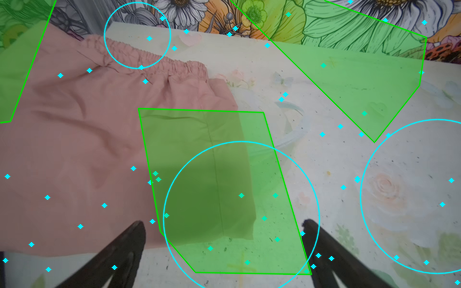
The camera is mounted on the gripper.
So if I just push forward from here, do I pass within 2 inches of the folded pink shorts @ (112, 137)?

No

